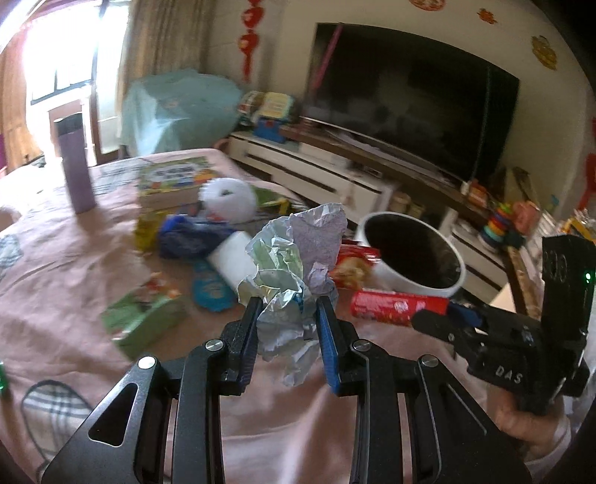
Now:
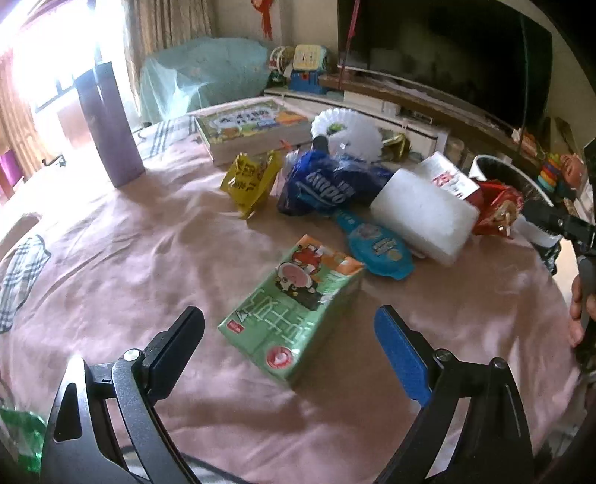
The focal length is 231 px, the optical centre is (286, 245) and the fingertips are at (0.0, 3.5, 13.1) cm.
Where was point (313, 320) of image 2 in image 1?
[140, 319]
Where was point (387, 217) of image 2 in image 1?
[215, 268]
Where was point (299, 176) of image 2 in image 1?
[162, 234]
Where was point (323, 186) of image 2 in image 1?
[182, 241]
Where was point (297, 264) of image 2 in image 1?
[145, 288]
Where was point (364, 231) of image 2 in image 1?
[205, 275]
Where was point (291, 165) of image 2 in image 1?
[161, 225]
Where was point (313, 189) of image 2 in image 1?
[173, 242]
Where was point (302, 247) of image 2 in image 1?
[152, 278]
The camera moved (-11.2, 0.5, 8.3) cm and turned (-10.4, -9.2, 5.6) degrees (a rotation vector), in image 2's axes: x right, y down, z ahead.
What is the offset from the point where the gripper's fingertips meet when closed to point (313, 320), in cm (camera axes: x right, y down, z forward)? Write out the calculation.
Same point in image 1: (140, 319)
Lens distortion: too large to triangulate
Depth by eye ≈ 11.7 cm
Right of the camera ≈ 1.4 cm
Down from the camera ≈ 4.0 cm
Offset = (right, down, depth) - fingertips = (1.4, 4.0, 11.7) - (0.0, 3.5, 13.1) = (1.4, 0.5, -1.4) cm
Is that point where the fingertips would close? yes
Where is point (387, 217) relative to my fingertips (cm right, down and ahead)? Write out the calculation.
Same point in image 1: (215, 268)
Lens distortion: too large to triangulate
Depth by eye ≈ 16.1 cm
Right of the camera ≈ 7.6 cm
Down from the camera ≈ -2.0 cm
Offset = (right, down, depth) - fingertips = (7.6, -2.0, 16.1) - (0.0, 3.5, 13.1) = (7.6, -5.5, 3.0) cm
Is that point where the fingertips would close? no
